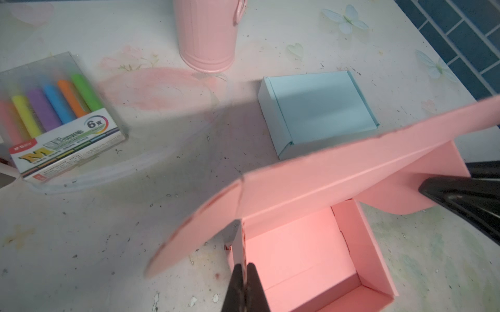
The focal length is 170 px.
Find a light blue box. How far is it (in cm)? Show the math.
Pixel: (316, 112)
Opposite edges: (265, 121), (361, 94)
Size in the image = √((361 - 265)² + (121 - 94)²) = 100 px
Real size ≈ 15.8 cm
Distance from the camera = focal length × real size / size in the image = 170 × 15.8 / 100 = 26.9 cm
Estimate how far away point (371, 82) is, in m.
0.358
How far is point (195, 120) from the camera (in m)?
0.257
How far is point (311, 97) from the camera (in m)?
0.253
